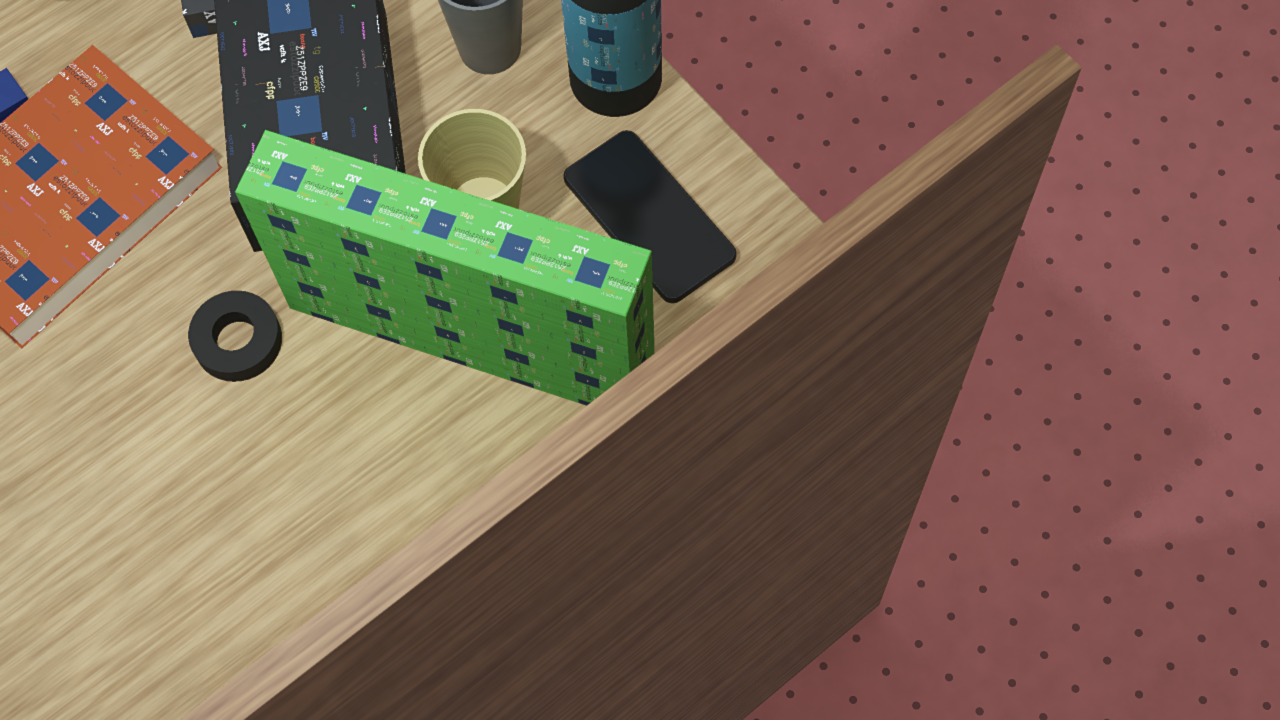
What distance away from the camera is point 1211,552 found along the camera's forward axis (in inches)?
83.48

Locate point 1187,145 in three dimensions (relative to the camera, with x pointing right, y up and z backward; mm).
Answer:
(676, 265, -2319)

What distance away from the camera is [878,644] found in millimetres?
2087

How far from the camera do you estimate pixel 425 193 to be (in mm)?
1276

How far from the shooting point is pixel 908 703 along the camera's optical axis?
206.2 centimetres

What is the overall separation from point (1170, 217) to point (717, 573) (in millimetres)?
1109

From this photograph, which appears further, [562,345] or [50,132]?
[50,132]

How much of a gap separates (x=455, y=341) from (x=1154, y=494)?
105.7 centimetres

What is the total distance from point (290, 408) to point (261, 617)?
16.3 cm

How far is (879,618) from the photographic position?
2.099m

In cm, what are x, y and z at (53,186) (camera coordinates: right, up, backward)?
(-45.9, 13.6, -147.2)

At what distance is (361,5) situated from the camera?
146.6cm

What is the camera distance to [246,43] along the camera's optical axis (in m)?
1.455

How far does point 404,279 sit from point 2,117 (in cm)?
42.0

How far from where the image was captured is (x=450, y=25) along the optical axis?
147.9cm

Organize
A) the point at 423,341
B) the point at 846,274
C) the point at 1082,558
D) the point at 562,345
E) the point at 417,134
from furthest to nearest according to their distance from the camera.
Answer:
the point at 1082,558 > the point at 417,134 > the point at 423,341 > the point at 562,345 > the point at 846,274

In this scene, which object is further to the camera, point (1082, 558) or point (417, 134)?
point (1082, 558)
